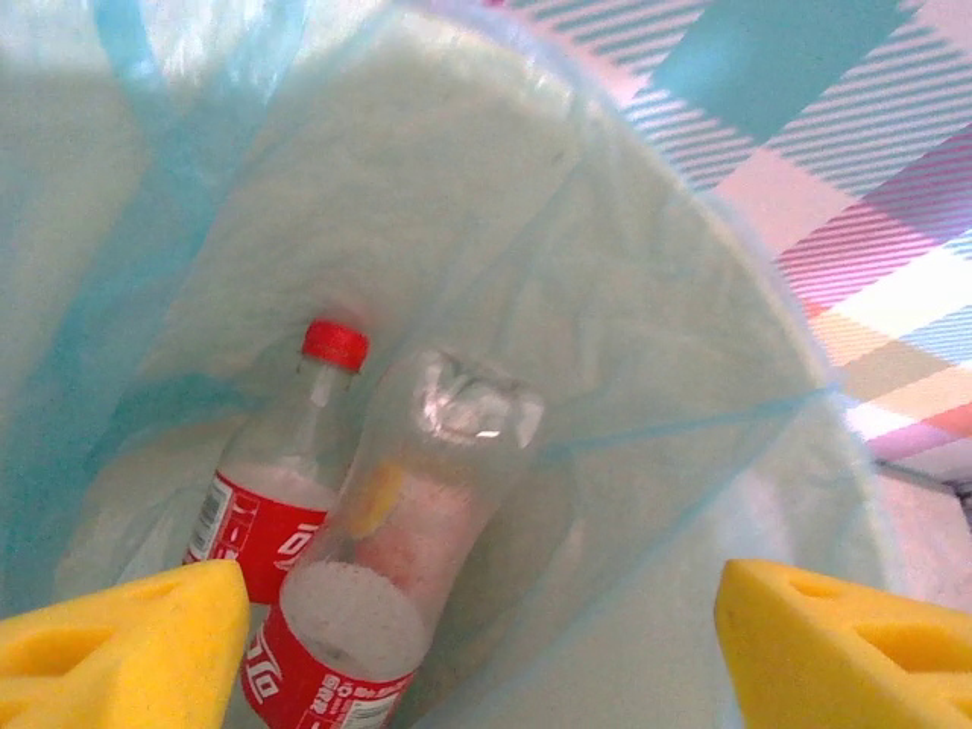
so is the liner located at [653, 348] left of the tool tip or what
(yes/no)
=> no
so is the red cap located at [336, 345] left of the tool tip or what
(yes/no)
=> yes
Give me the depth of the red cap located at [336, 345].
=> approximately 0.284 meters
Along the gripper's forward direction, how far do the fingertips have left to the liner located at [653, 348]?
=> approximately 0.136 meters
